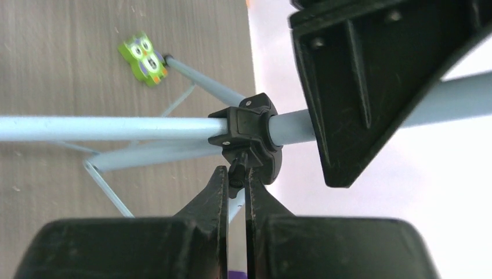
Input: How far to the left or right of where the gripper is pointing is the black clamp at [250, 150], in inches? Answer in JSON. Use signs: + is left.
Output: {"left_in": -0.3}
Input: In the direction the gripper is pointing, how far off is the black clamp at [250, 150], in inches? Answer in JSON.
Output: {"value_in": 0.4}
